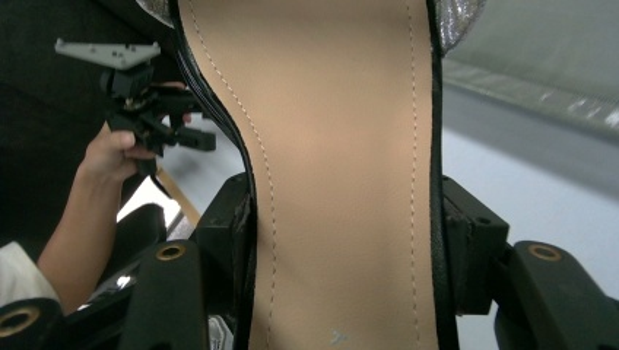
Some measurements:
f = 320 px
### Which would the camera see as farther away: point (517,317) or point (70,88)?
point (70,88)

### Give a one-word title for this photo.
Gripped

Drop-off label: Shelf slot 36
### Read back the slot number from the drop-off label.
Slot 36

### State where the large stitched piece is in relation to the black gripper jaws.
It is between the two black gripper jaws.

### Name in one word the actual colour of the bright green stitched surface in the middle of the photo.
Tan

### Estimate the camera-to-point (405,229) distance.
roughly 7.7cm

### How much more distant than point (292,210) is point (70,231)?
roughly 36.1cm

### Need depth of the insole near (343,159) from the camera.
roughly 8.0cm

